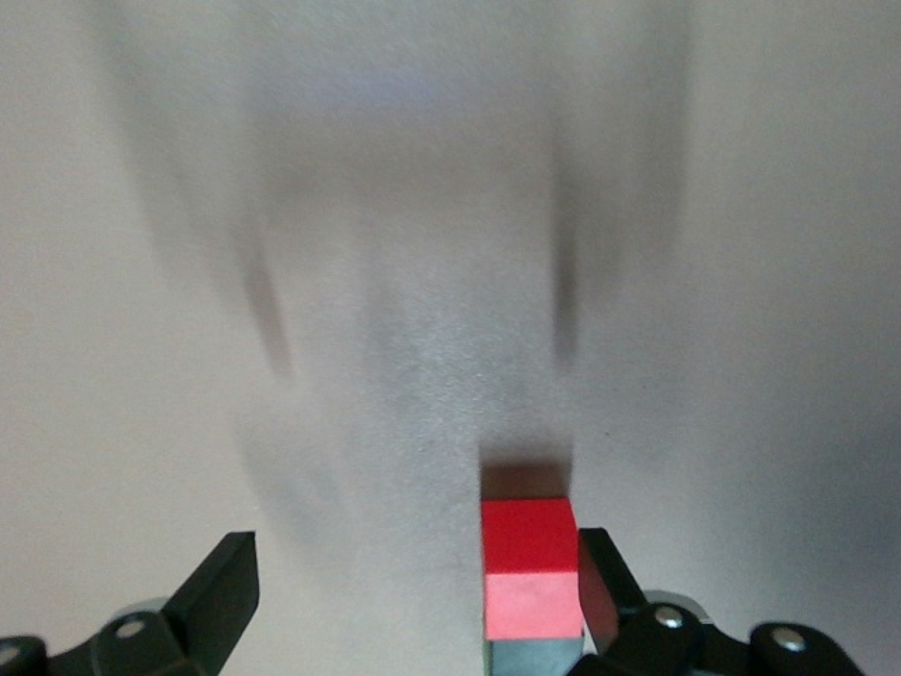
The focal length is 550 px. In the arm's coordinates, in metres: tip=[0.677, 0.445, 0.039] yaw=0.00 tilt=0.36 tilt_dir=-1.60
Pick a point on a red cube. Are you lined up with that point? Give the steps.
Red cube: at (530, 535)
Where the gripper would land: (424, 448)
Error right in the picture ≈ 0.038 m
Error up in the picture ≈ -0.024 m
Picture right, in the arm's axes = (cos(yaw), sin(yaw)) = (cos(0.00), sin(0.00)) = (1.000, 0.000)
Picture up, in the arm's axes = (-sin(yaw), cos(yaw)) = (0.000, 1.000)
Move = error right * picture right + error up * picture up = 0.038 * (1.000, 0.000) + (-0.024) * (0.000, 1.000) = (0.038, -0.024) m
Target = tip + move = (0.677, 0.445) + (0.038, -0.024) = (0.715, 0.421) m
Distance to move = sqrt(0.038^2 + (-0.024)^2) = 0.045 m
Lined up (within 0.02 m)? 0.045 >= 0.02, so no
